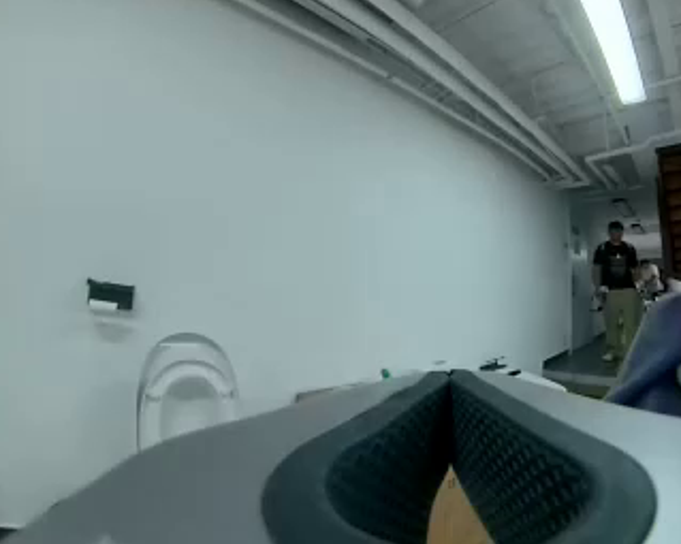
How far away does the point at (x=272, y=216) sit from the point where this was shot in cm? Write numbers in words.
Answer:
One hundred fifty-one centimetres.
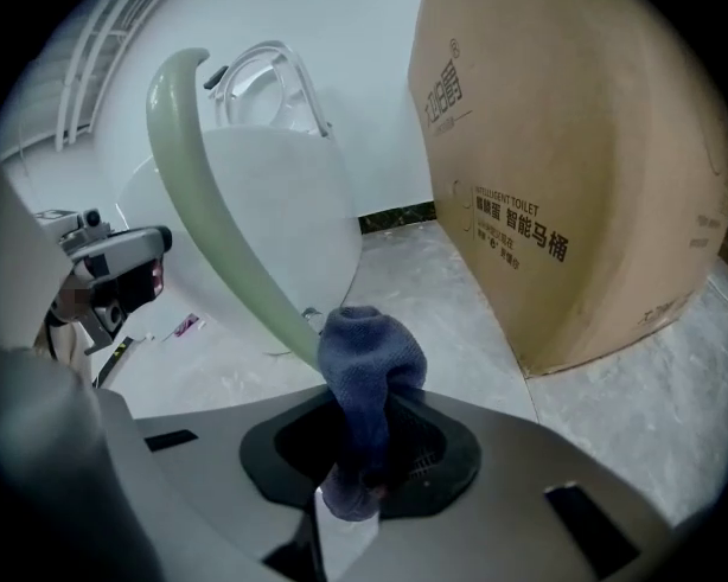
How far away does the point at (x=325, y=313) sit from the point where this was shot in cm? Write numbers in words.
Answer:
Thirty-nine centimetres.
